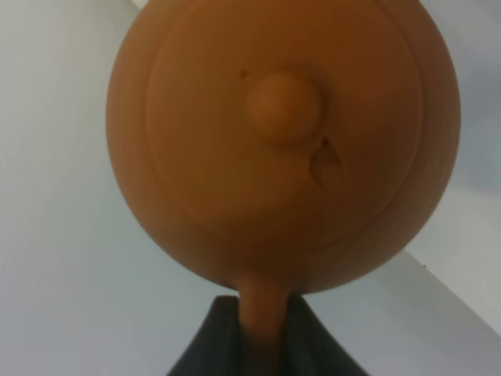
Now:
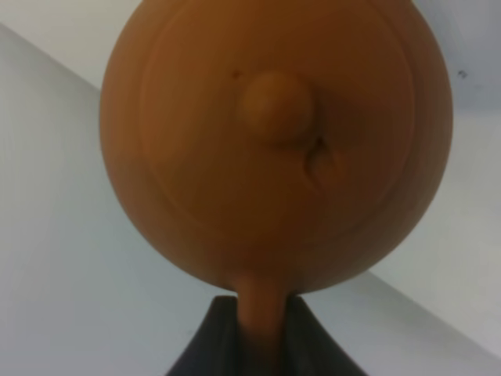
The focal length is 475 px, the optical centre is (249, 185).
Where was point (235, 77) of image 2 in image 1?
moved
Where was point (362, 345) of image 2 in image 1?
out of view
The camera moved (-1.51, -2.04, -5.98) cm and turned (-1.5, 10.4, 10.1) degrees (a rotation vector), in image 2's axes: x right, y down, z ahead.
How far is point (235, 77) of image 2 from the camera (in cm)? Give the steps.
In image 1: it moved, so can't triangulate
Estimated depth ~ 9.0 cm
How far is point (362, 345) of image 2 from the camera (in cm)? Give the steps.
In image 1: out of view, so can't triangulate
Estimated depth ~ 35.3 cm
